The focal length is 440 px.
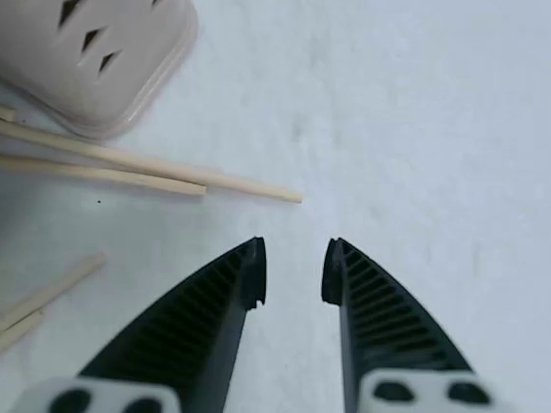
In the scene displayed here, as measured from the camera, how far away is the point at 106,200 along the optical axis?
0.598 ft

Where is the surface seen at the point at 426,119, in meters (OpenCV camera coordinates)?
(0.070, -0.041, 0.201)

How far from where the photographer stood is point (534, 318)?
20.0cm

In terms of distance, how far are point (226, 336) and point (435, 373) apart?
46 mm

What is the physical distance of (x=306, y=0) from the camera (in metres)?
0.20

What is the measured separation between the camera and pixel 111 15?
0.12 metres

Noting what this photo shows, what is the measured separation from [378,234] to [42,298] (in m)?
0.14

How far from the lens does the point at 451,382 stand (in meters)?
0.08

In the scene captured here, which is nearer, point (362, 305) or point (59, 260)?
point (362, 305)

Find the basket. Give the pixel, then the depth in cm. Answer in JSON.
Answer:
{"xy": [81, 44], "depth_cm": 12.0}

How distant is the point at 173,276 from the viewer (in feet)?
0.60

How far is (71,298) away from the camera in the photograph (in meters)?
0.18

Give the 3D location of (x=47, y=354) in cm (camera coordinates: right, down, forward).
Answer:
(-8.9, 5.7, 17.5)

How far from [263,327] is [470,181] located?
116 mm

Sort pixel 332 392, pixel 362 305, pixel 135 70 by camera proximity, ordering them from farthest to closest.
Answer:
pixel 332 392 → pixel 135 70 → pixel 362 305

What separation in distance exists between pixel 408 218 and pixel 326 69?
0.08m

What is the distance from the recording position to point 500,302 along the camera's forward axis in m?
0.20
